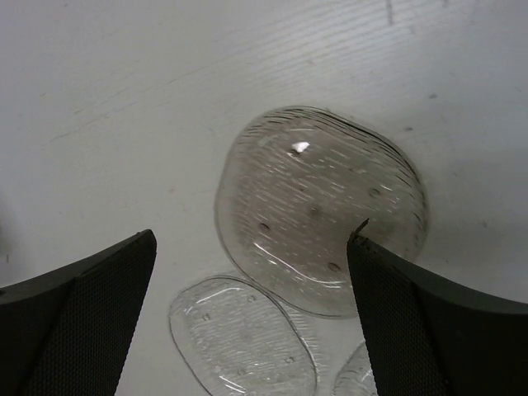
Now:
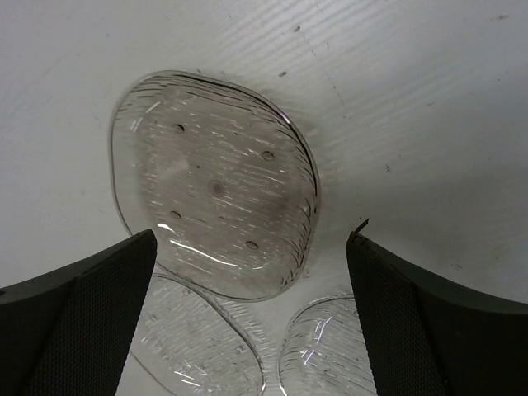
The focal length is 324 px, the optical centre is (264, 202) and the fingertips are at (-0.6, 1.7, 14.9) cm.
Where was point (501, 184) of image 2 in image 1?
out of view
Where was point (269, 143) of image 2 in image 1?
[379, 183]
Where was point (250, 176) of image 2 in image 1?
[351, 206]
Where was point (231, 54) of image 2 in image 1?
[364, 103]
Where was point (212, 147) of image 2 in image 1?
[322, 176]
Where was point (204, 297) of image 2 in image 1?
[276, 304]
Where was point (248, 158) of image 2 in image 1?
[354, 191]
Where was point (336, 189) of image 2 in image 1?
[444, 229]
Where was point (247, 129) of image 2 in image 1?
[361, 167]
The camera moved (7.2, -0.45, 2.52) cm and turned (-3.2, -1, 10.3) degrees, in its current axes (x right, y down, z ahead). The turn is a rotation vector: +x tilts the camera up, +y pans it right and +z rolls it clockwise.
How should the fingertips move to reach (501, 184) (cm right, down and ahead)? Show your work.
Match in image 1: out of view, so can't triangulate
Depth ≈ 14.7 cm
Right of the camera ≈ 10.9 cm
Down from the camera ≈ -0.9 cm
From the fingertips = (right, down, depth) − fingertips = (10.9, -0.9, 14.7) − (-0.6, 1.7, 14.9) = (11.5, -2.6, -0.2) cm
Between the fingers? no
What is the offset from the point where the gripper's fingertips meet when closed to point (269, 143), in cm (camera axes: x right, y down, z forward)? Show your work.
Match in image 1: (379, 183)
Lens distortion: small
Corrected for the turn = (379, 183) rotated by (3.2, 1, -10.3) degrees = (379, 144)
Disparity in x = 379 − 269 = 110 px
Pixels from centre = 379 − 264 = 115 px
Depth = (focal length × move right − pixels from centre × move ahead) ÷ disparity = (324 × 7.2 − 115 × 2.52) ÷ 110 = (2332.8 − 289.8) ÷ 110 = 2043 ÷ 110 = 18.6 cm
Right of the camera = (x − centre x) × depth ÷ focal length = (269 − 264) × 18.6 ÷ 324 = 0.3 cm
Down from the camera = (y − centre y) × depth ÷ focal length = (143 − 202) × 18.6 ÷ 324 = -3.4 cm
From the fingertips = (right, down, depth) − fingertips = (0.3, -3.4, 18.6) − (-0.6, 1.7, 14.9) = (0.9, -5.1, 3.7) cm
Between the fingers? no
